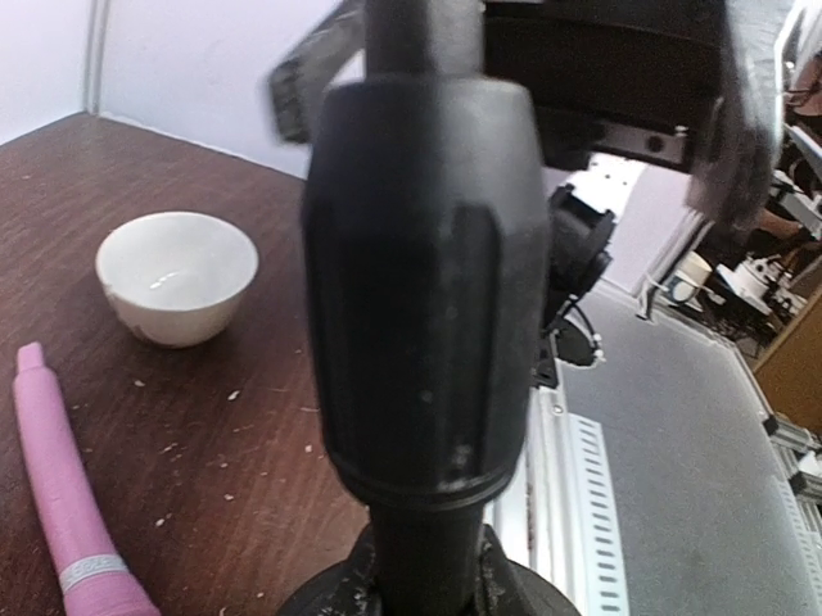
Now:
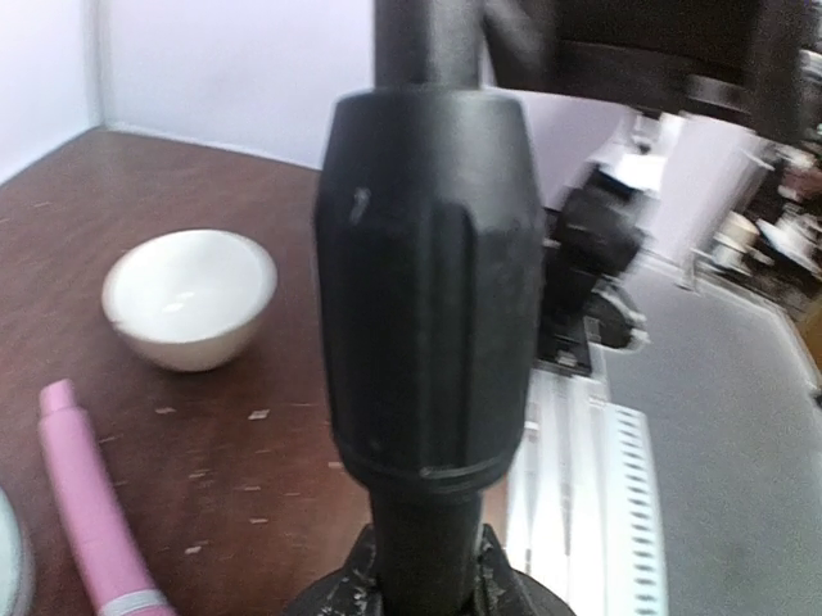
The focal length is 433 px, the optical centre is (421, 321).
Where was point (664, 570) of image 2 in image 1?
[624, 569]
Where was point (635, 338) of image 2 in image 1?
[596, 357]
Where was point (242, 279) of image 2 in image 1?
[227, 263]
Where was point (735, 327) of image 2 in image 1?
[689, 356]
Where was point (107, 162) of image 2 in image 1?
[93, 146]
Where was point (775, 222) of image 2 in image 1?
[731, 266]
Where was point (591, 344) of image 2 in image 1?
[555, 359]
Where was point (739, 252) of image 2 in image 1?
[694, 287]
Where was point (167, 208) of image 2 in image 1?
[151, 195]
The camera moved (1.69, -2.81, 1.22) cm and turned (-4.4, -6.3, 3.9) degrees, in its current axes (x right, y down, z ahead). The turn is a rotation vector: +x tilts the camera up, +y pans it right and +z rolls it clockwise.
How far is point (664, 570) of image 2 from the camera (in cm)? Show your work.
In image 1: (624, 569)
Lens distortion: too large to triangulate
Estimated depth ≈ 25.0 cm
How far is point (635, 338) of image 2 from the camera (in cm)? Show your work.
In image 1: (596, 357)
Lens distortion: too large to triangulate
Estimated depth ≈ 43.6 cm
